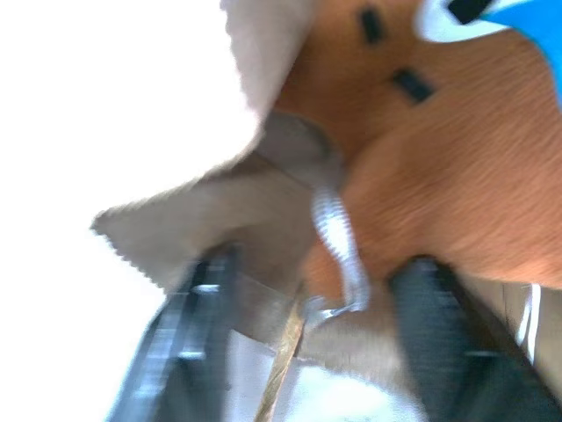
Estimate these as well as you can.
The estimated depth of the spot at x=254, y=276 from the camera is 101 millimetres.
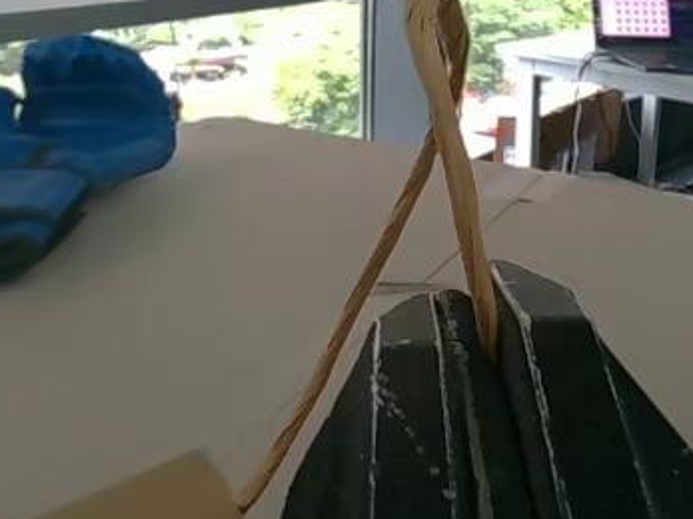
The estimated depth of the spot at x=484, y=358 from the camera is 75 millimetres.
